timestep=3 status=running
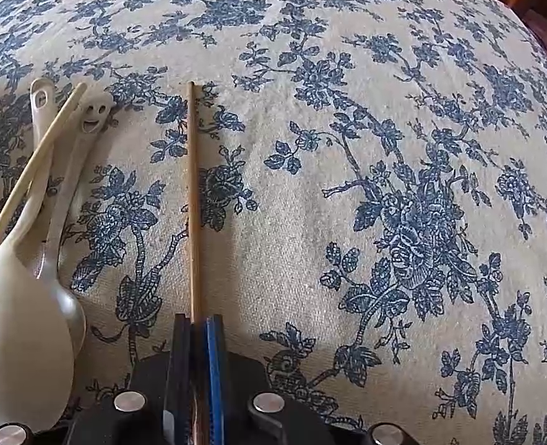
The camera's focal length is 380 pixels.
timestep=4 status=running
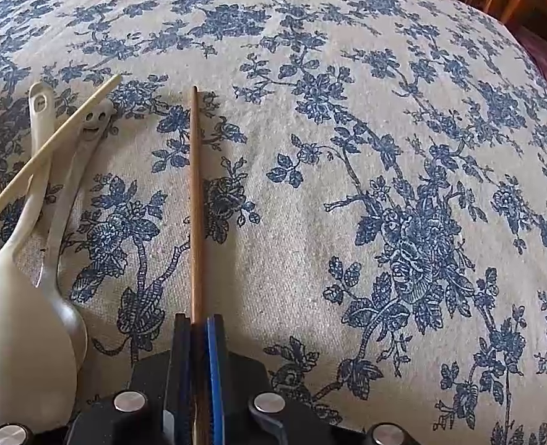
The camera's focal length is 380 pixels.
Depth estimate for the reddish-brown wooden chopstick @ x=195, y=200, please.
Approximately 15.6 centimetres
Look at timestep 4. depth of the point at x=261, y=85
Approximately 21.5 centimetres
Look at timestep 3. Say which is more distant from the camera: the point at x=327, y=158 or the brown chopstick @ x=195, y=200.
The point at x=327, y=158
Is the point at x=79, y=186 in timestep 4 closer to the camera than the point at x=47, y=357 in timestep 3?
No
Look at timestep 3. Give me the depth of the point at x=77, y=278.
Approximately 13.1 centimetres
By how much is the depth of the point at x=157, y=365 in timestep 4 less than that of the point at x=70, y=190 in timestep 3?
5.9 centimetres
